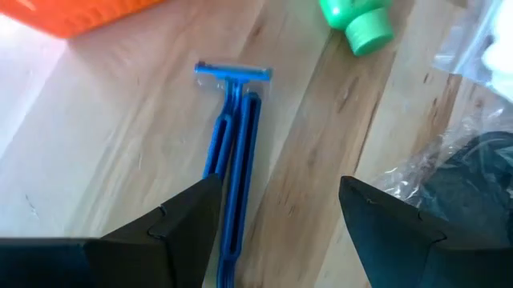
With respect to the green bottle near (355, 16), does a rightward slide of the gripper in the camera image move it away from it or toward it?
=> toward it
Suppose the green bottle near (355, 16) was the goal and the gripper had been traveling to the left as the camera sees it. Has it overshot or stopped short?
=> overshot
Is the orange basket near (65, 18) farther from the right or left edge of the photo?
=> right
